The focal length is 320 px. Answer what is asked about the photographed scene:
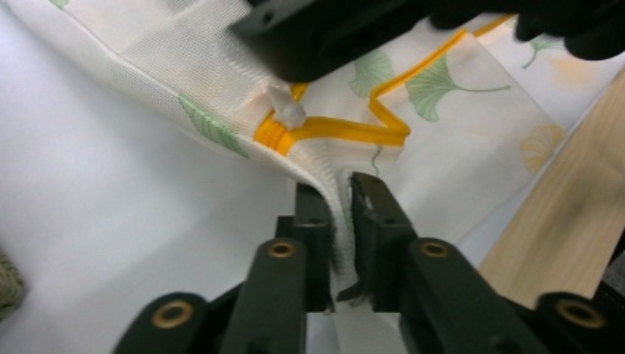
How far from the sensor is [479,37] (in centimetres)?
23.8

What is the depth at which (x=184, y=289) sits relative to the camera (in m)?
0.121

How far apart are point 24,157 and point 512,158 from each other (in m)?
0.243

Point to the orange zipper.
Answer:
(347, 129)

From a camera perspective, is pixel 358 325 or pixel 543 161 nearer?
pixel 358 325

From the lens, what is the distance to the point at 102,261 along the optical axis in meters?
0.120

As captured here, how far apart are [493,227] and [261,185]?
116mm

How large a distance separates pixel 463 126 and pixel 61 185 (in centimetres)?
20.6

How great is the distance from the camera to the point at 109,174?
13.8 centimetres

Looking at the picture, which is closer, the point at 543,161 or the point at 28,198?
the point at 28,198

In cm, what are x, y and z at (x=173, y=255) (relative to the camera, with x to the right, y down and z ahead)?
(-5.5, 3.1, 12.6)

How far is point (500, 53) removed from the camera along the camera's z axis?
234mm

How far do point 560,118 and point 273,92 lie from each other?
21.3 centimetres

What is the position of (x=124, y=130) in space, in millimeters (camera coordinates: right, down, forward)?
(-89, -22, 151)

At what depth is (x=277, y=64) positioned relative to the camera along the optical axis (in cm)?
8.1

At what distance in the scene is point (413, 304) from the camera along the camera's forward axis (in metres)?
0.064

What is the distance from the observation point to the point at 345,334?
0.106m

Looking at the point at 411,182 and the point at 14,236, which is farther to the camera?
the point at 411,182
